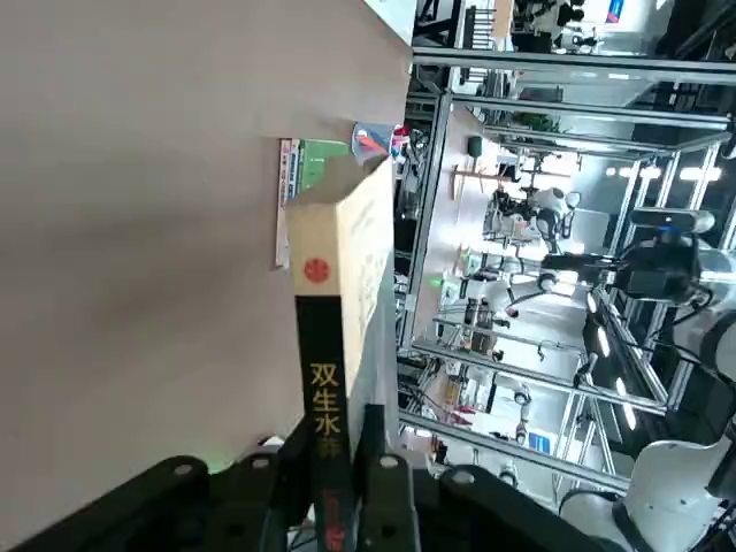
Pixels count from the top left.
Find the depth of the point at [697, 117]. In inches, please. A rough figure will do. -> 65 in
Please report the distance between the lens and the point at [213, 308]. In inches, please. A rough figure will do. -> 28 in
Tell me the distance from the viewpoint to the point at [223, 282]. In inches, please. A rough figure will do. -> 28 in
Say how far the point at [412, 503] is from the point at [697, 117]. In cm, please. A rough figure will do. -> 207 cm
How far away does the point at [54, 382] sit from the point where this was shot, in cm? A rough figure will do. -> 47 cm
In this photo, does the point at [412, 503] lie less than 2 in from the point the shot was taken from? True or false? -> false
